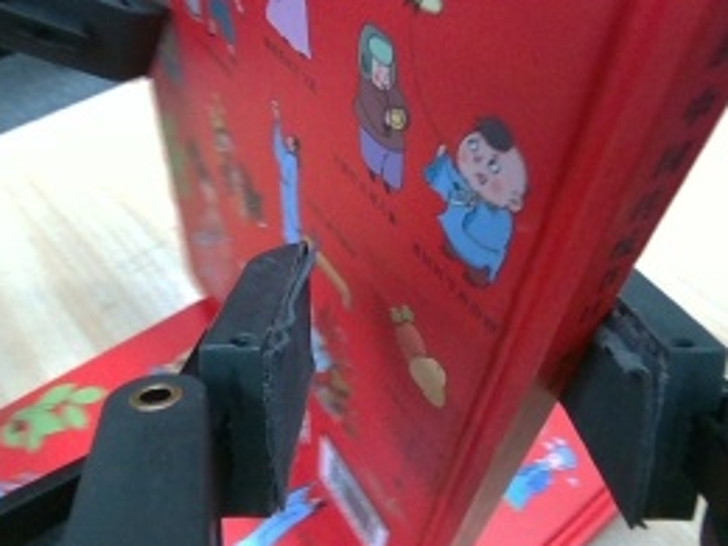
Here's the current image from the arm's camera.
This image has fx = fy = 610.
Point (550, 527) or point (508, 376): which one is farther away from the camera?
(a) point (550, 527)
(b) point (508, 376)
(a)
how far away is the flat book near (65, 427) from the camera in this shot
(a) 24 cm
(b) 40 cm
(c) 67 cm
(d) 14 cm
(a)
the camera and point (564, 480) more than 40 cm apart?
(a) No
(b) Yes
(a)
